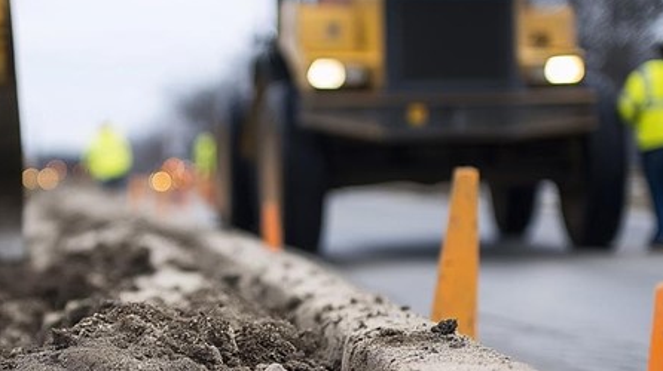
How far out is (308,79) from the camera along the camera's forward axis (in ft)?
34.7

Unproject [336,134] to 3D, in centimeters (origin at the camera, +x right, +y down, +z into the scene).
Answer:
(4, -39, 1065)

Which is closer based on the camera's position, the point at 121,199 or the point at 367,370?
the point at 367,370

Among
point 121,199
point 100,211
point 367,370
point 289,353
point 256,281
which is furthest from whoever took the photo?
point 121,199

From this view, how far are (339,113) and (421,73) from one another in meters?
0.71

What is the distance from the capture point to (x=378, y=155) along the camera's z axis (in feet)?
37.4

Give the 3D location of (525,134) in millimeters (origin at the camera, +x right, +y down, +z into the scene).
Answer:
(1450, -384, 10741)

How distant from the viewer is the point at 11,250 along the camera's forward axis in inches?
319

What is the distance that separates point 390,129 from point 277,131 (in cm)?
90

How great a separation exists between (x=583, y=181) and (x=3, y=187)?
5.25m

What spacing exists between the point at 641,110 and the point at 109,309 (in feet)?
27.3

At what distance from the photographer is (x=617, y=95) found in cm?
1167

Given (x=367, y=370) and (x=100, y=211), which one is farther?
(x=100, y=211)

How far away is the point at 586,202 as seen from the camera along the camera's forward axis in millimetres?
11498

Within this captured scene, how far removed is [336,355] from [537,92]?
661 cm

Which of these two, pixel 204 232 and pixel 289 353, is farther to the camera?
pixel 204 232

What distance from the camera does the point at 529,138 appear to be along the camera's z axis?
1123cm

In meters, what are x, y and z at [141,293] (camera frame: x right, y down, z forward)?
(-0.88, 0.50, 6.39)

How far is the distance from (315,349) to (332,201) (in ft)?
88.0

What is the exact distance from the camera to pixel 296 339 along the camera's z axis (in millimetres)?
4890

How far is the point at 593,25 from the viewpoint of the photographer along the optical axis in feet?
139

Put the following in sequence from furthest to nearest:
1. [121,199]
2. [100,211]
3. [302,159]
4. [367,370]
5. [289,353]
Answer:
[121,199] → [100,211] → [302,159] → [289,353] → [367,370]

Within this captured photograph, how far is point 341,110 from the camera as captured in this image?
10.5 meters
